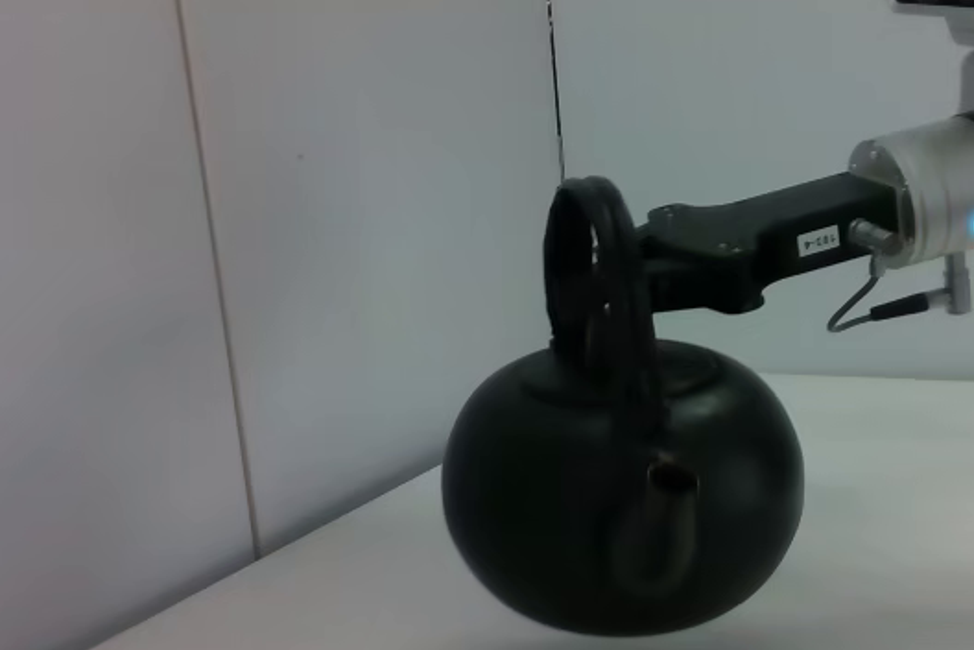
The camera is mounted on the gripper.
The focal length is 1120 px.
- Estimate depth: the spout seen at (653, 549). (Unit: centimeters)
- Estimated at 35.4 cm.
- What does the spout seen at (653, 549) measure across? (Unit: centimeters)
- It measures about 2.5 cm.
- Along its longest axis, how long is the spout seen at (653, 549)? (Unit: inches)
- My estimate is 1.7 in.
